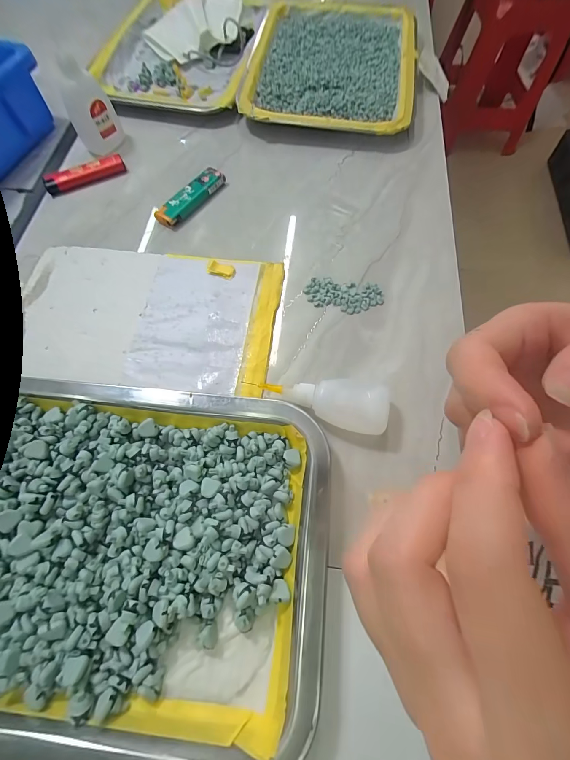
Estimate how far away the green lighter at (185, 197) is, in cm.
32.2
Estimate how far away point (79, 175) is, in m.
0.328
